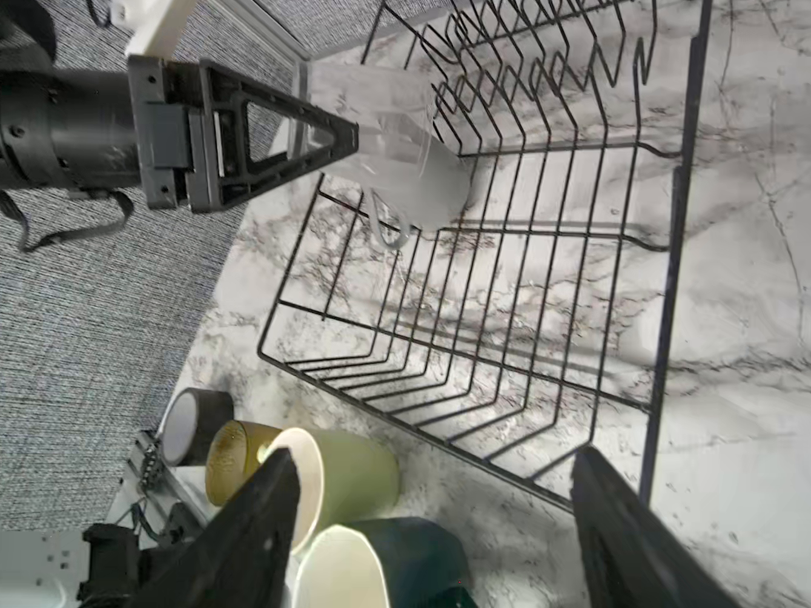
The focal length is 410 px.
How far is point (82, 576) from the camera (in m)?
0.397
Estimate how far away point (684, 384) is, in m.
0.280
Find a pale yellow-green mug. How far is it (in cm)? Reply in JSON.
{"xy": [348, 470], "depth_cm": 33.1}
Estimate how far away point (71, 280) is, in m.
0.635
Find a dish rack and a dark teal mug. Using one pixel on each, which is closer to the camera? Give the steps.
Dish rack: pixel (477, 337), depth: about 38.6 cm
Dark teal mug: pixel (381, 568), depth: about 24.4 cm
Compare the depths: 24.4 < 38.6
Closer: dark teal mug
